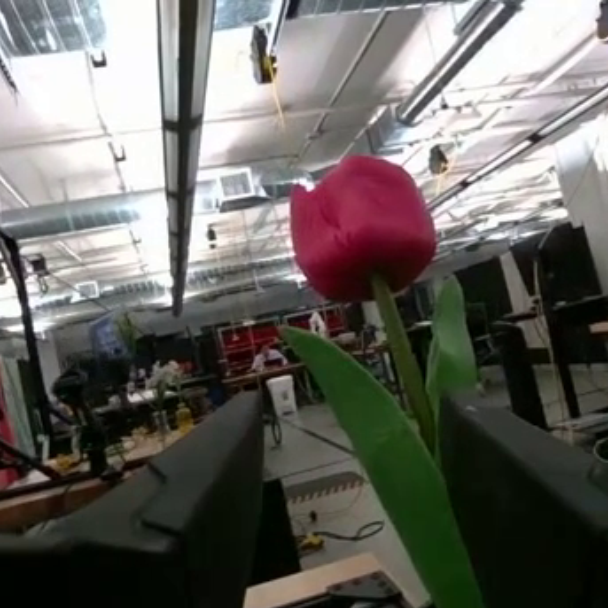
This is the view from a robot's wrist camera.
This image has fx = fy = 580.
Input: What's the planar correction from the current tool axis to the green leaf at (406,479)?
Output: 15 millimetres to the right, 26 millimetres down
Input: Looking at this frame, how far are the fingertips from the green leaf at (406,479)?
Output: 33 millimetres
